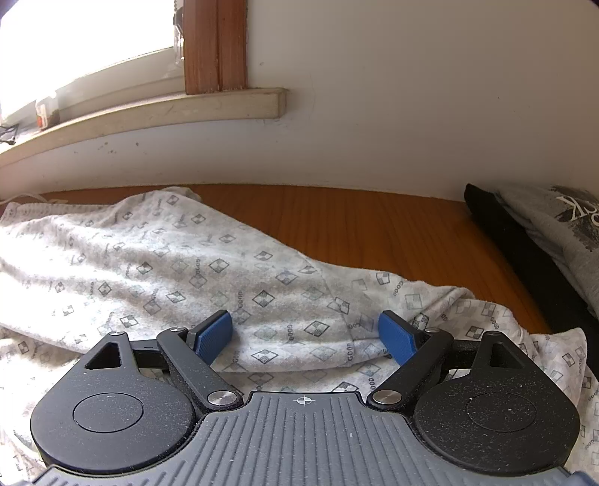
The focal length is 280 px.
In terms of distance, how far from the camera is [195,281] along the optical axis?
0.165 m

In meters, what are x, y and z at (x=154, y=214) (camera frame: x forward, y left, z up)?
(0.229, 0.134, 0.034)

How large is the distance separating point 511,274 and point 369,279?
156mm

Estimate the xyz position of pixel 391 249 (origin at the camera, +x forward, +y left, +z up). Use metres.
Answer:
(0.236, -0.073, 0.002)

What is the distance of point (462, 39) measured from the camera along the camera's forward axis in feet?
0.671

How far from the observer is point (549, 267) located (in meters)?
0.187

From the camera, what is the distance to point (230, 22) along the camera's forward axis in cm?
20.7

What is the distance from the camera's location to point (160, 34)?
31.1 cm

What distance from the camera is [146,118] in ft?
0.806

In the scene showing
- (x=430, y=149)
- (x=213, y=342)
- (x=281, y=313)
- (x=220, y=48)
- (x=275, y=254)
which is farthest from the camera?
(x=430, y=149)

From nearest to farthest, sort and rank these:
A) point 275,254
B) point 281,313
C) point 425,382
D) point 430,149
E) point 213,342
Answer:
point 425,382, point 213,342, point 281,313, point 275,254, point 430,149

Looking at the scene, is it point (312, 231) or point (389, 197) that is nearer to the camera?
point (312, 231)

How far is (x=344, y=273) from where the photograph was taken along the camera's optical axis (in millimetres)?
176

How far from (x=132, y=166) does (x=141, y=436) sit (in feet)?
1.209

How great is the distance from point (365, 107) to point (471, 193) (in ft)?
0.502

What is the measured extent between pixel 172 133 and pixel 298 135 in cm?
15.0

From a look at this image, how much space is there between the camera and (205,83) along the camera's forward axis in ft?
0.813

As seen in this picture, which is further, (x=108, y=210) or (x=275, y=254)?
(x=108, y=210)

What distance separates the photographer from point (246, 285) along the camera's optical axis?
165 mm

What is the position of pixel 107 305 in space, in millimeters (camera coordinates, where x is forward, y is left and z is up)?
(151, 128, -35)

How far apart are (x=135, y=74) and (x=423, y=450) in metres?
0.509

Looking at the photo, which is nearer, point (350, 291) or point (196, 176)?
point (350, 291)

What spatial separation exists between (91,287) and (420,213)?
1.018 feet
